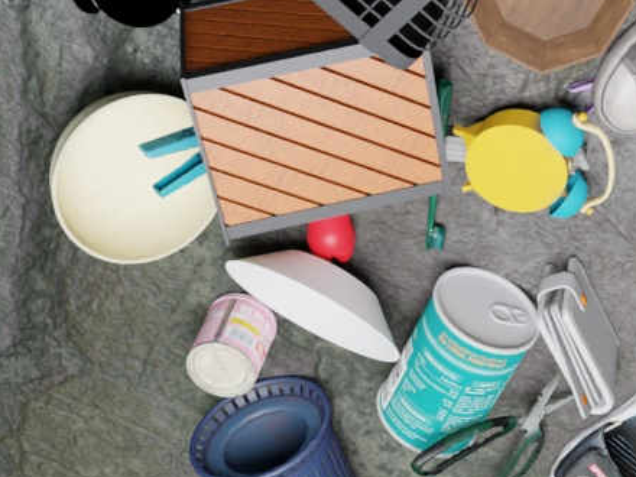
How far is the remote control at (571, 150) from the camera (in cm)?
111.1
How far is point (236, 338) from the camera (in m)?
1.20
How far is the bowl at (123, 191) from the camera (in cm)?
112.6
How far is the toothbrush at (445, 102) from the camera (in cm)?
111.0
